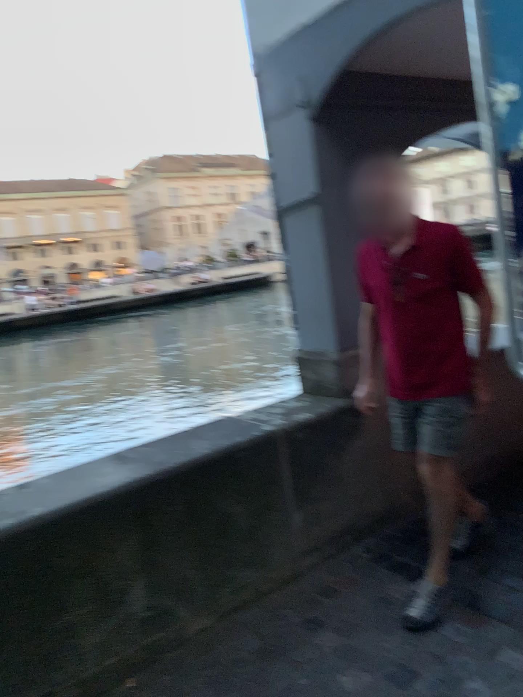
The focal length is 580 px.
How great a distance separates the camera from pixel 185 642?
2193mm

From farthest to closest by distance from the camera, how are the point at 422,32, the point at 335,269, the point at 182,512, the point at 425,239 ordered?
1. the point at 335,269
2. the point at 422,32
3. the point at 182,512
4. the point at 425,239

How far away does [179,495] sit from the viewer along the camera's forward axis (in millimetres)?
2209

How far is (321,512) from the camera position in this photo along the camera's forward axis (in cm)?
264

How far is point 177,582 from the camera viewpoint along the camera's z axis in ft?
7.23

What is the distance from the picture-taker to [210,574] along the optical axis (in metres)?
2.29

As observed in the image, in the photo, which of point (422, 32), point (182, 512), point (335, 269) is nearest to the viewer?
point (182, 512)

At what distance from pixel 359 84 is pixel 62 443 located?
2188 millimetres

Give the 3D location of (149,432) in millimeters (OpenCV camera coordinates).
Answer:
(-494, 412, 2576)

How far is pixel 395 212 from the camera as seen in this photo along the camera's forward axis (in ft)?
6.81

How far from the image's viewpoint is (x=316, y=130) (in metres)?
2.63

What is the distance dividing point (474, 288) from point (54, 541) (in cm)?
169

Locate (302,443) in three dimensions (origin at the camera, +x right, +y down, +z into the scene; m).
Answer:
(0.19, 0.46, 2.56)

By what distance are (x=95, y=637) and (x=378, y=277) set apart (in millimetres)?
1638

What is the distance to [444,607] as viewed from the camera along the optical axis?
7.10ft

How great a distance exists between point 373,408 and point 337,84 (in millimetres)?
1552

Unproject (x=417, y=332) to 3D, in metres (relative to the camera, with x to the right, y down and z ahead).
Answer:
(0.58, -0.03, 2.12)

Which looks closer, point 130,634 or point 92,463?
point 130,634

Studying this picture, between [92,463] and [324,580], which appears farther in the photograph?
[324,580]

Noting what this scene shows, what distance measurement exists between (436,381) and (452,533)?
3.13 feet

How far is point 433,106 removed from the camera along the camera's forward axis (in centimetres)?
306

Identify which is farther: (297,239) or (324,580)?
(297,239)

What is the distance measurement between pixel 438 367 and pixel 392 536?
3.36ft
